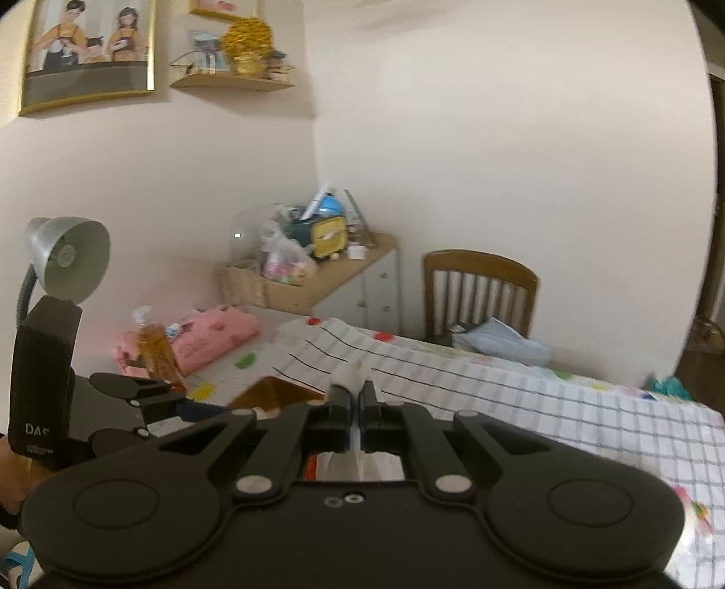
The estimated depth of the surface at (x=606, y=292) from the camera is 978 mm.
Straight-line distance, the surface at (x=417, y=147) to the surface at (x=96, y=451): 1259 mm.
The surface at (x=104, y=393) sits 189 mm from the camera.
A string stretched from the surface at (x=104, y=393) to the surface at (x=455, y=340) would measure 1010 mm.
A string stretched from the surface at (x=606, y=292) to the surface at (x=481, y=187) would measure 606 mm.
